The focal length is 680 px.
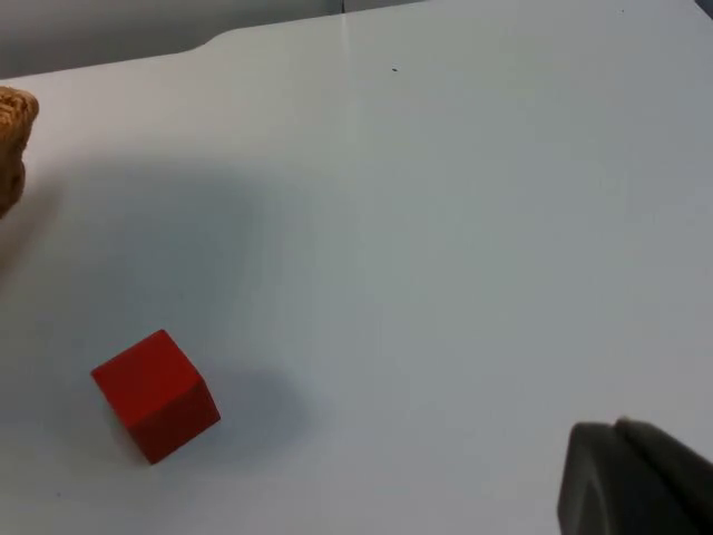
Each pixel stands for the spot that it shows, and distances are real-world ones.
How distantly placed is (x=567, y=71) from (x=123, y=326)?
0.464 m

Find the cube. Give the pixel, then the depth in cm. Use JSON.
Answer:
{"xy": [154, 395], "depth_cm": 39.3}

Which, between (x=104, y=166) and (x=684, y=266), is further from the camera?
(x=104, y=166)

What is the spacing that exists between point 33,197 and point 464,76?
1.333 ft

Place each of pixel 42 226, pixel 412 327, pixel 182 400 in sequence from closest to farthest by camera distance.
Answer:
pixel 182 400, pixel 412 327, pixel 42 226

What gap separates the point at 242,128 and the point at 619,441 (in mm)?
567

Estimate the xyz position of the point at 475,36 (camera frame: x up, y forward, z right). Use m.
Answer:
(0.256, 0.698, 0.122)

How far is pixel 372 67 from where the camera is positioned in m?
0.677

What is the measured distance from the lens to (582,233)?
0.522m

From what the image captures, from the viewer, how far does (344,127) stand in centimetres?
62.1

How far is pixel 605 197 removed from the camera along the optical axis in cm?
54.4

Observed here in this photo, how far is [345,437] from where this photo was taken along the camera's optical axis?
1.402 ft

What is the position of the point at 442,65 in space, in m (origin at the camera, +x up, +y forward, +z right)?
(0.218, 0.670, 0.086)

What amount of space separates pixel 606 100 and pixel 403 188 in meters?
0.213

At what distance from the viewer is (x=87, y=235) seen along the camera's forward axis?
0.554 m

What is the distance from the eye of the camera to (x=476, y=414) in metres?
0.432

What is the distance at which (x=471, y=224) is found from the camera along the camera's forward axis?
535mm

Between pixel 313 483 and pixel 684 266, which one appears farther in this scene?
pixel 684 266
